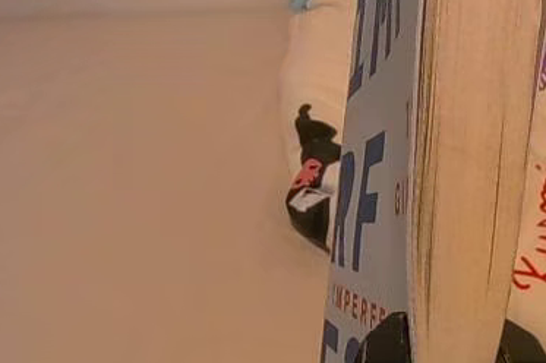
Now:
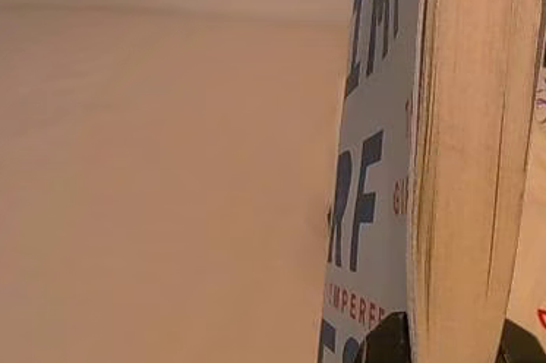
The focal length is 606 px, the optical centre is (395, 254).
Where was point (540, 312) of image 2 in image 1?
[511, 272]
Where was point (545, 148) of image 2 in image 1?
hidden
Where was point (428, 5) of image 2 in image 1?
moved
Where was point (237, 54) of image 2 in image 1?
[175, 49]
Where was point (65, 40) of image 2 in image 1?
out of view
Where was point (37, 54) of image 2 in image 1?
out of view
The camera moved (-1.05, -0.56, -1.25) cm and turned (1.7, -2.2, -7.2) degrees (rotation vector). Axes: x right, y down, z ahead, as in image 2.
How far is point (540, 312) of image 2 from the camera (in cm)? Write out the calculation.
Match in image 1: (511, 272)
Lens distortion: small
Corrected for the turn = (511, 272) rotated by (-1.7, 2.2, 7.2) degrees = (531, 306)
Disparity in x = 531 − 540 = -9 px, too small to triangulate
Depth ≈ 51.4 cm
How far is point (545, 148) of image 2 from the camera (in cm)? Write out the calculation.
Match in image 1: hidden, so can't triangulate
Depth ≈ 74.4 cm
